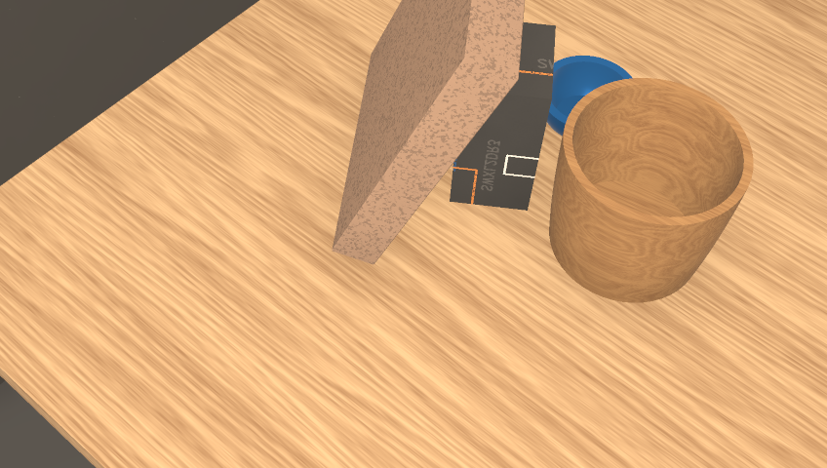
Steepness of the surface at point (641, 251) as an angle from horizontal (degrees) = 88
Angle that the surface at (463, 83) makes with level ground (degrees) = 90
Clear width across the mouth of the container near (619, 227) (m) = 0.081
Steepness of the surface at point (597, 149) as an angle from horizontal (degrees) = 86
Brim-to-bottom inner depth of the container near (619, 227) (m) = 0.073
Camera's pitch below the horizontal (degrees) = 56
